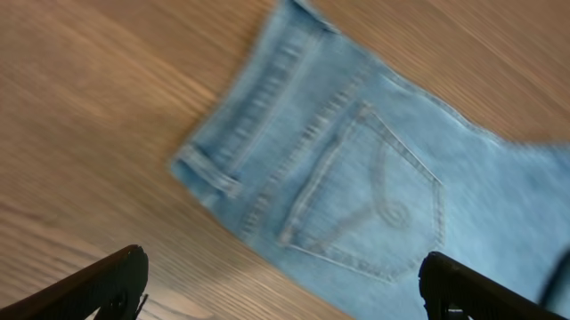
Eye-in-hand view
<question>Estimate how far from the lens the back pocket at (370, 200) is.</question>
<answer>28.0 cm.</answer>
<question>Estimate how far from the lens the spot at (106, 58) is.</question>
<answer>24.6 cm.</answer>
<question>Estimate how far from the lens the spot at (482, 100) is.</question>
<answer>30.9 cm.</answer>
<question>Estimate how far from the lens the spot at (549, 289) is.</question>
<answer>31.1 cm.</answer>
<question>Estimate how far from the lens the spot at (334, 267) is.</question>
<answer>27.1 cm.</answer>
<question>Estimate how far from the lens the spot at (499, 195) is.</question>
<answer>30.6 cm.</answer>
